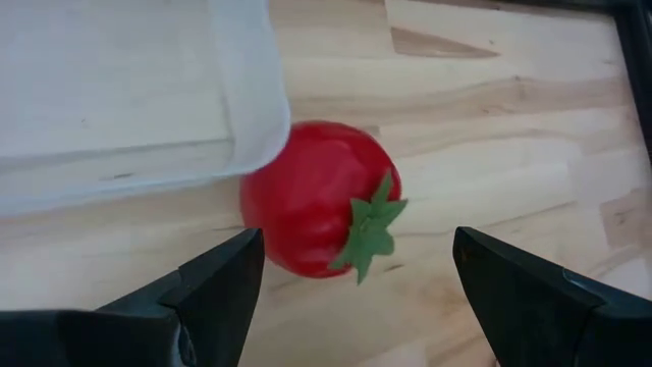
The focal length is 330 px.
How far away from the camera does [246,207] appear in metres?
0.144

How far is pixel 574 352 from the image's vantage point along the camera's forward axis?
6.1cm

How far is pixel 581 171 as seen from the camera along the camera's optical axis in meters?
0.287

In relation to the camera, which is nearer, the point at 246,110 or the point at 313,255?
the point at 313,255

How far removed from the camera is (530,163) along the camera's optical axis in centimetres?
26.1

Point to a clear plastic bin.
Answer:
(245, 112)

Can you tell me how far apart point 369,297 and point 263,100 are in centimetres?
12.5

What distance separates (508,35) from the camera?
271 millimetres

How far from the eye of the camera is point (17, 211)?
0.430 ft

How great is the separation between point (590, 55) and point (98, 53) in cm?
40.1

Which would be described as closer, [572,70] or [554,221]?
[554,221]

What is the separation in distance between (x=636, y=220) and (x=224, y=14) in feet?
1.294

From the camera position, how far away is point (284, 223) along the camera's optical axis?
4.97 inches

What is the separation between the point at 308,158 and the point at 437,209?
0.123 meters

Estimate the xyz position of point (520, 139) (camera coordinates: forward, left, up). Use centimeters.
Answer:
(26.0, -15.1, 3.8)

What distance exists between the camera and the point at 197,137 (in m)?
0.162

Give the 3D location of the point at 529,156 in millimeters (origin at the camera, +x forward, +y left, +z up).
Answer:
(262, -160, 25)

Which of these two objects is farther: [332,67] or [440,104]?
[440,104]
